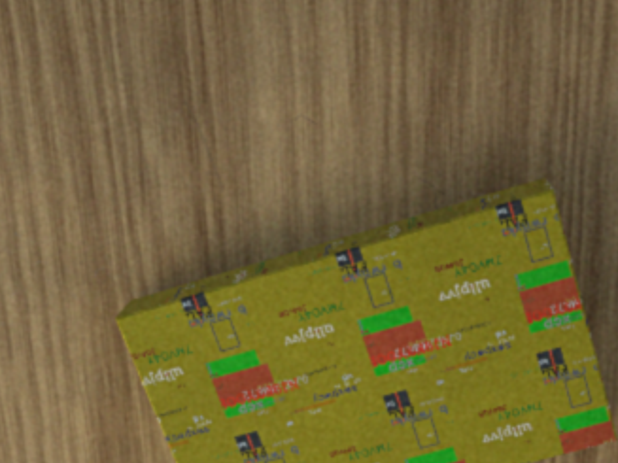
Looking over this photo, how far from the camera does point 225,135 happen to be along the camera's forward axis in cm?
34.4

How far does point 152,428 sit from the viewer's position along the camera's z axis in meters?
0.38

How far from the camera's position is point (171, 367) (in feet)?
1.13

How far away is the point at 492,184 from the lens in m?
0.34

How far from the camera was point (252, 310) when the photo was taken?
13.21 inches

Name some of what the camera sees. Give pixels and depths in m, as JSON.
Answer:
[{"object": "box", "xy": [373, 365], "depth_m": 0.336}]

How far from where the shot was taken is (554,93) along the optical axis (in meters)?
0.33

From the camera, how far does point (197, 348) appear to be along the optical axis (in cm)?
34.1
